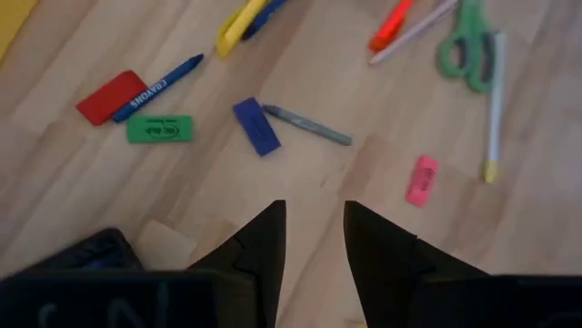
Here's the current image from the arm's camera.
<question>Does the green eraser @ (160, 129) measure less than 2 in from side to side?
1. No 2. Yes</question>
<answer>2. Yes</answer>
<question>Next, the distance between the blue eraser @ (256, 127) and the blue crayon @ (158, 87).
1. 13 in 2. 7 in 3. 2 in 4. 3 in</question>
<answer>4. 3 in</answer>
<question>please estimate depth for the red eraser @ (110, 97)
1. 4 in 2. 9 in 3. 6 in 4. 2 in</question>
<answer>2. 9 in</answer>
